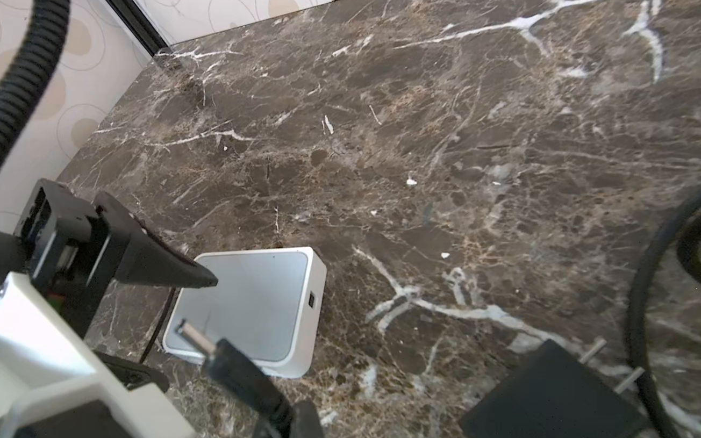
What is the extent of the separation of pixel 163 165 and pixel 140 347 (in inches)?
8.32

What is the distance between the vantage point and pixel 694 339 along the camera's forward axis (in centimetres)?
16.6

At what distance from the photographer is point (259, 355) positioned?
0.196m

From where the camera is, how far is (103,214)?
15.1cm

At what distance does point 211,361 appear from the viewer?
0.078 m

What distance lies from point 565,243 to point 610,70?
0.383 feet

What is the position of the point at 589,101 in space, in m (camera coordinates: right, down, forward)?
(0.137, -0.065, 0.240)

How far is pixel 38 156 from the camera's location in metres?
0.530

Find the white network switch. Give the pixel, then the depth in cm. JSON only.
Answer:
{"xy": [252, 304], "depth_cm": 21.7}

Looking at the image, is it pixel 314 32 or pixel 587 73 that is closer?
pixel 587 73

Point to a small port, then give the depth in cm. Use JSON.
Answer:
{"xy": [311, 299], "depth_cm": 21.5}

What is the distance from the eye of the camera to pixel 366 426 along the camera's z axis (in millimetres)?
183

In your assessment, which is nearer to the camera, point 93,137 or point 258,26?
point 258,26

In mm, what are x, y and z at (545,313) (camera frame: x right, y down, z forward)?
(87, 41, 186)

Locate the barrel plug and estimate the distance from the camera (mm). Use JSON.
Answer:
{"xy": [219, 346], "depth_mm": 79}

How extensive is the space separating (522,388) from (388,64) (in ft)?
0.863

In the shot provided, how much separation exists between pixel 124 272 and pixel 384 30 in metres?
0.320

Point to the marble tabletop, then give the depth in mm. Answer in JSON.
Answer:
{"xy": [498, 121], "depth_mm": 255}

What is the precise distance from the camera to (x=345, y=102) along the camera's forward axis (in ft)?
1.070

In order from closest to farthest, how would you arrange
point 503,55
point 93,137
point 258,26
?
1. point 503,55
2. point 258,26
3. point 93,137

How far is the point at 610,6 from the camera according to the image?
0.274 metres
